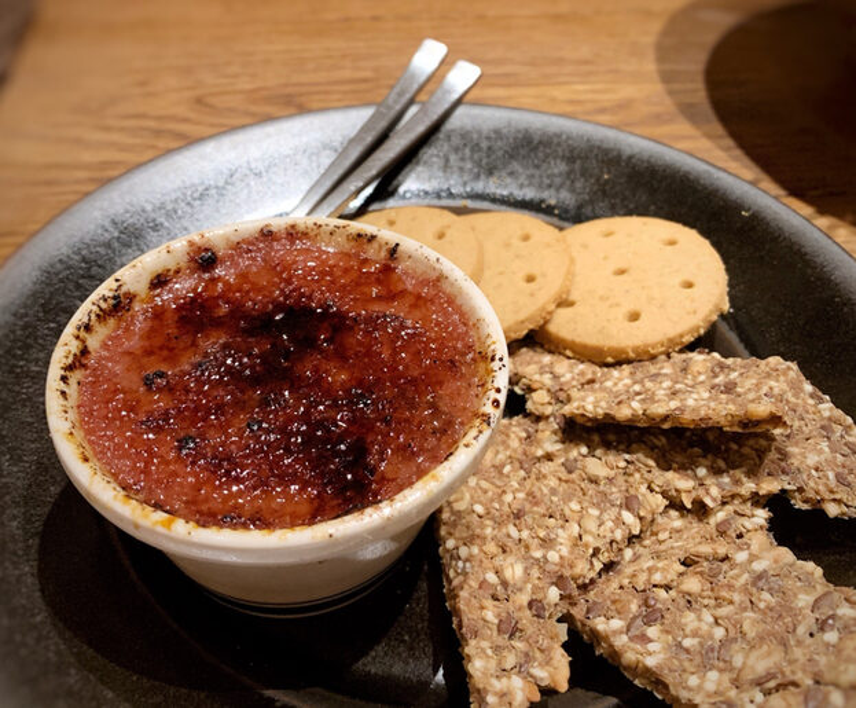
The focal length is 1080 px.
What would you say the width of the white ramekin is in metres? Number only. 0.080
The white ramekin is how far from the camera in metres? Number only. 0.189
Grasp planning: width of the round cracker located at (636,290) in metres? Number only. 0.047
